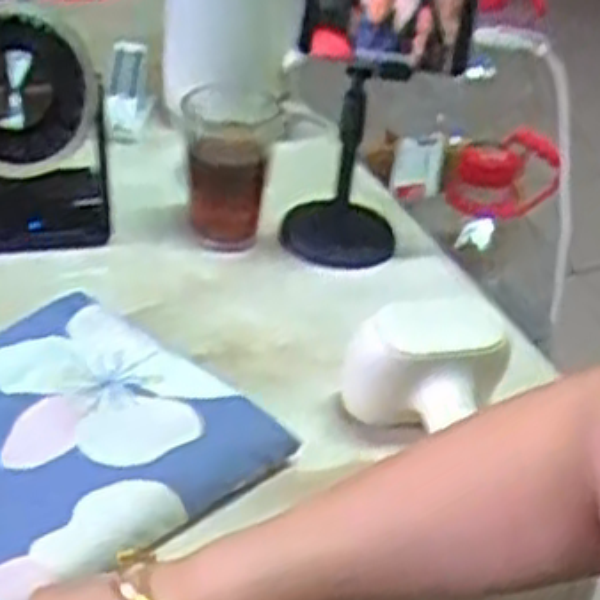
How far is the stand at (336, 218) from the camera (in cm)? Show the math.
Edges: (371, 72), (293, 255)
True span ≈ 18.4 cm
Span in pixels = √((371 − 293)² + (255 − 72)²) = 199 px
Focal length ≈ 1160 px
Depth = focal length × true span / span in pixels = 1160 × 18.4 / 199 = 107.3 cm
